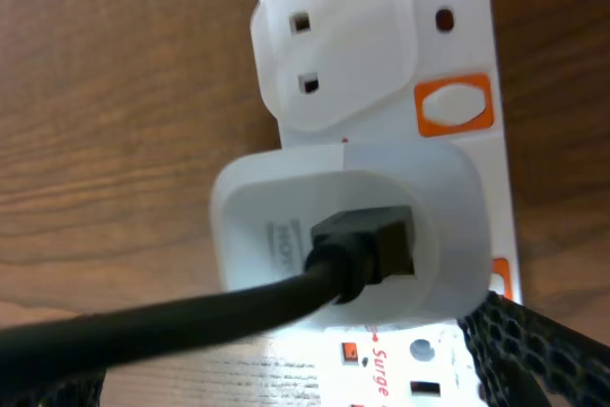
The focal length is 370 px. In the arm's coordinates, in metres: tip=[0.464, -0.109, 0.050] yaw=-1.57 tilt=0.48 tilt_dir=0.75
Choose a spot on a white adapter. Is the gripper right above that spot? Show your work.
White adapter: pixel (281, 188)
Where the gripper would land: (318, 276)
Gap right in the picture ≈ 0.004 m
Gap up in the picture ≈ 0.038 m
Picture right, in the arm's axes = (cos(yaw), sin(yaw)) = (cos(-1.57), sin(-1.57)) = (0.001, -1.000)
Picture up, in the arm's axes = (-sin(yaw), cos(yaw)) = (1.000, 0.001)
Move = gap right * picture right + gap up * picture up = 0.004 * (0.001, -1.000) + 0.038 * (1.000, 0.001) = (0.038, -0.004) m
Target = tip + move = (0.464, -0.109) + (0.038, -0.004) = (0.502, -0.113) m
Distance to move = sqrt(0.038^2 + (-0.004)^2) = 0.038 m
Lined up (within 0.02 m)? 0.038 >= 0.02, so no
